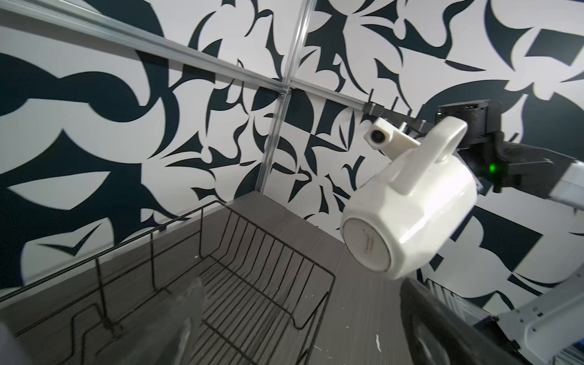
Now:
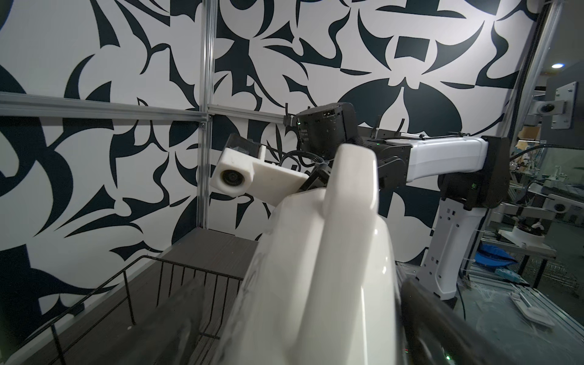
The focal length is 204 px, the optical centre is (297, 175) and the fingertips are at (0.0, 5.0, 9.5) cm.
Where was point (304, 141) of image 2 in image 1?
[418, 130]
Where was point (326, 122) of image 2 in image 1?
[467, 114]
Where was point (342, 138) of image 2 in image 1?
[481, 131]
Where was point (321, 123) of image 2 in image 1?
[462, 114]
